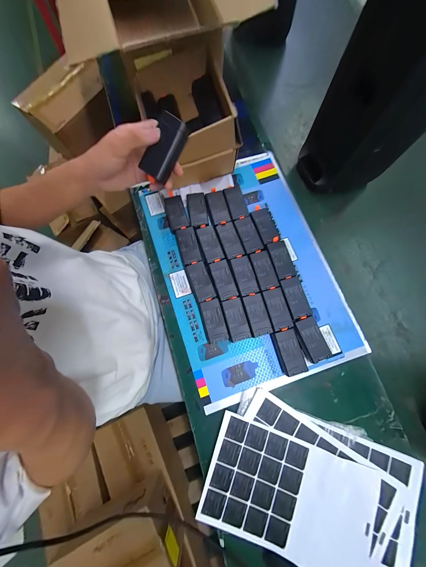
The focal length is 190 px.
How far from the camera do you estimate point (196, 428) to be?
1.221 feet

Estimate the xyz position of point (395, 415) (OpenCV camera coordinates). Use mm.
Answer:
(365, 263, 372)

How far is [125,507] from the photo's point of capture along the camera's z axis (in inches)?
24.88

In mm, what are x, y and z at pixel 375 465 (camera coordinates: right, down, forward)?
(303, 341, 348)

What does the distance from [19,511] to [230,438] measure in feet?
0.969

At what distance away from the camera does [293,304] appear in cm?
39.7

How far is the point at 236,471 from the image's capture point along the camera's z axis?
350 mm

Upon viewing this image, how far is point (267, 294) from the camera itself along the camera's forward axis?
40.1cm

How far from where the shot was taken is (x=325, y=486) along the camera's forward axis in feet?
1.134

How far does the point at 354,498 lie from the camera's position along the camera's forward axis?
1.103 feet

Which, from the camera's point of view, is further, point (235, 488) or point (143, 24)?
point (143, 24)

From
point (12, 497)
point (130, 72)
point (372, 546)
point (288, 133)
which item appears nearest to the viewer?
point (12, 497)

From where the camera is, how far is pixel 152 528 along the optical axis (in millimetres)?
583

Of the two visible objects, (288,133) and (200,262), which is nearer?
(200,262)

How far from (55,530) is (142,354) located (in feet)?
2.829

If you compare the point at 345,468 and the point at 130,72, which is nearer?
the point at 345,468

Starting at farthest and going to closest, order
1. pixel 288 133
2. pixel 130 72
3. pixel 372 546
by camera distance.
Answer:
pixel 288 133 → pixel 130 72 → pixel 372 546

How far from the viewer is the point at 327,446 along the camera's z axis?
1.160 feet

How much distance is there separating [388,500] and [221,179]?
74.0 centimetres

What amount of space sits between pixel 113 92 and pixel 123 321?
646 mm

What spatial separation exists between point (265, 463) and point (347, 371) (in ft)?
0.801

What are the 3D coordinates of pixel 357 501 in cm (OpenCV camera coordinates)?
(26.0, 39.2, 33.5)

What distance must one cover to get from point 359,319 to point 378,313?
49mm
